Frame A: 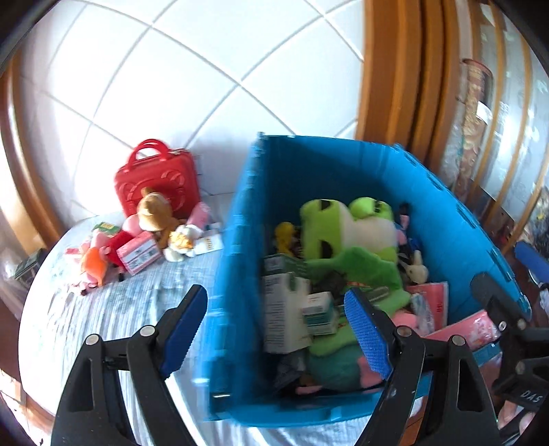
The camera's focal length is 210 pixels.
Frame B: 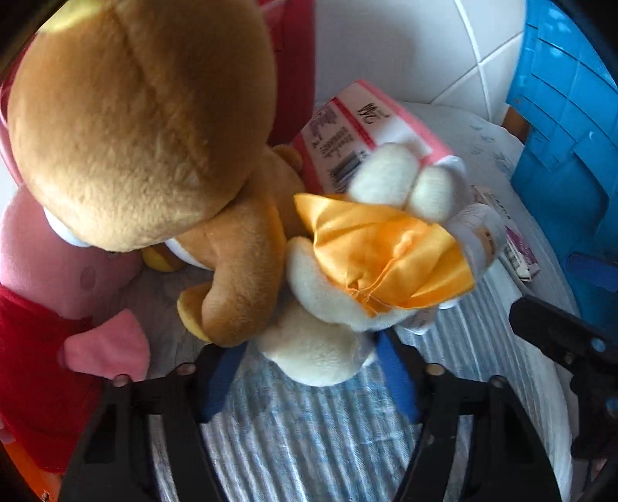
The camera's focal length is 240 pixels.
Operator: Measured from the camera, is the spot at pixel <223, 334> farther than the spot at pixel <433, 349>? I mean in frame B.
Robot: no
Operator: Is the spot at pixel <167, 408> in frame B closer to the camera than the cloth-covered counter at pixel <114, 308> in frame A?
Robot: yes
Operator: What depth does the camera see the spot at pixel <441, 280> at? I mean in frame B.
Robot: 2.9 inches
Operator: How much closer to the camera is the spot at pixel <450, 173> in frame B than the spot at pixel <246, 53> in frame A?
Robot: 16.7 inches
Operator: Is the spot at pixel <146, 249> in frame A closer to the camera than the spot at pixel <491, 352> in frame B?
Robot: no
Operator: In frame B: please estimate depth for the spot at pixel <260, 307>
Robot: 3.3 inches
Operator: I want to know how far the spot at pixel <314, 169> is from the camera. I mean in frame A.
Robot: 22.1 inches
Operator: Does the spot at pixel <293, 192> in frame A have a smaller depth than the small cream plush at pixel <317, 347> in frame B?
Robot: no
